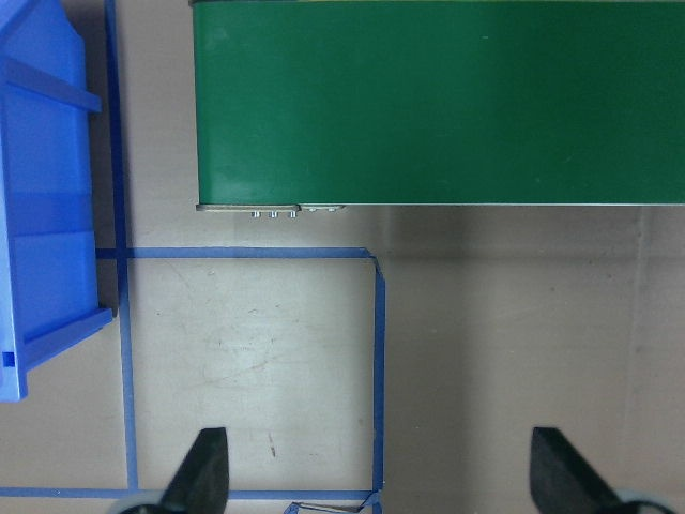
**How much is the distance from the spot at pixel (x=381, y=96) to the spot at pixel (x=604, y=149)? I need it in cm. Answer in JSON.**
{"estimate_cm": 17.5}

**Distance of the spot at pixel (x=413, y=414) from the lens? I need it in cm. Answer in JSON.**
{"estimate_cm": 47.8}

**For this image, determine the depth of the spot at pixel (x=153, y=214). I need it in cm. Answer in JSON.**
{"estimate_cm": 45.6}

**Which one's further back, the spot at pixel (x=439, y=495) or the spot at pixel (x=381, y=96)? Answer in JSON.**
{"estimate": "spot at pixel (x=439, y=495)"}

**How far is the spot at pixel (x=153, y=214) located from the spot at pixel (x=454, y=107)? I need it in cm. Answer in JSON.**
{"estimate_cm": 28.1}

**The spot at pixel (x=604, y=149) or the spot at pixel (x=88, y=222), farther from camera? Answer in JSON.**
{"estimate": "spot at pixel (x=88, y=222)"}

**depth of the spot at pixel (x=454, y=107)
I need it in cm. Answer in JSON.**
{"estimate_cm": 37.6}

